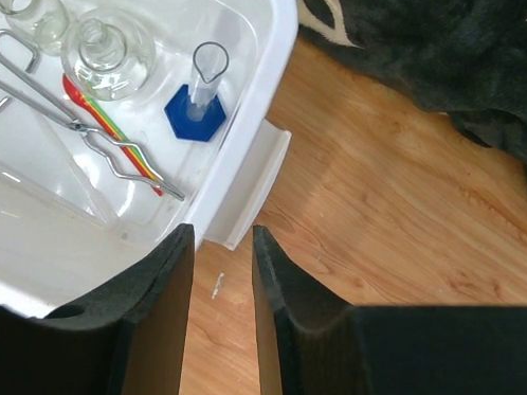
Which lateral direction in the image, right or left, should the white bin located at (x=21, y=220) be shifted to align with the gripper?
Right
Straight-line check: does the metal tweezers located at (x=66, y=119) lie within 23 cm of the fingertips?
Nope
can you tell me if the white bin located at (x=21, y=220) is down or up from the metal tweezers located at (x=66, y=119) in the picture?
Down
